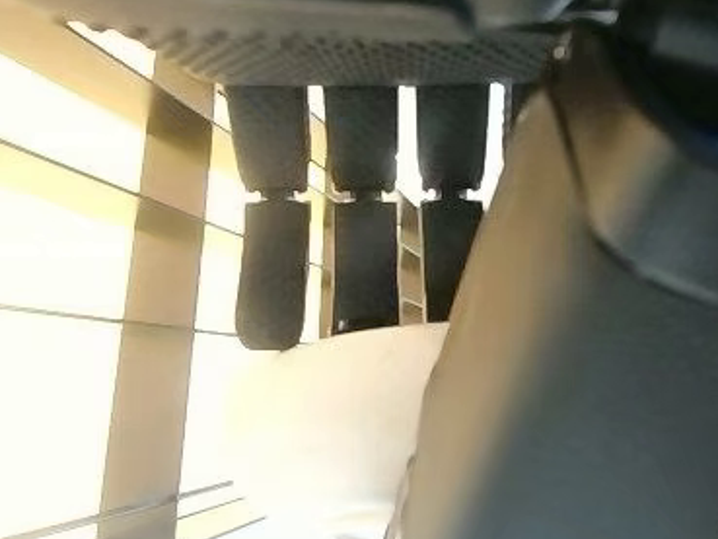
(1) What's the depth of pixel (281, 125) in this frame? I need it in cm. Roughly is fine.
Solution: ~12 centimetres
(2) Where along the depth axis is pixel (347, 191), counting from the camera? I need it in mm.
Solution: ~139 millimetres
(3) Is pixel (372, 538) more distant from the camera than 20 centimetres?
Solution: no
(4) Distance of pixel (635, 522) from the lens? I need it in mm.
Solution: ~67 millimetres
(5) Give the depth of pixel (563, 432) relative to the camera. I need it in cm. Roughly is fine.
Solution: ~6 centimetres
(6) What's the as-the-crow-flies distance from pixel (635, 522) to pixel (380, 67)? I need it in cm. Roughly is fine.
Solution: ~7 centimetres
